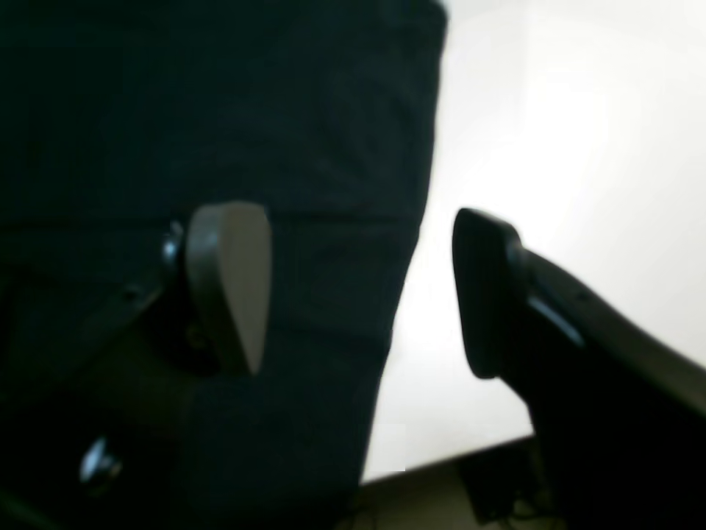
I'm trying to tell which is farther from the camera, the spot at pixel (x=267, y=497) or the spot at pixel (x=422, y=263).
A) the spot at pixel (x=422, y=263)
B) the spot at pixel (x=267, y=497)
A
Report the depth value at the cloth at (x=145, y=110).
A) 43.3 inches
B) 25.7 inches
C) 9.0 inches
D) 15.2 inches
C
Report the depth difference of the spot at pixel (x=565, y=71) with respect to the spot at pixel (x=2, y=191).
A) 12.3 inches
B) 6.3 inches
B
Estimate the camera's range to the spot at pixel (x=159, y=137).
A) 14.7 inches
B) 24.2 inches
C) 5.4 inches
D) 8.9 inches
D
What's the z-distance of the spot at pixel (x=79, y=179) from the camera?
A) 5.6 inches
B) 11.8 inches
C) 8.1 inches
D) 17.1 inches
C
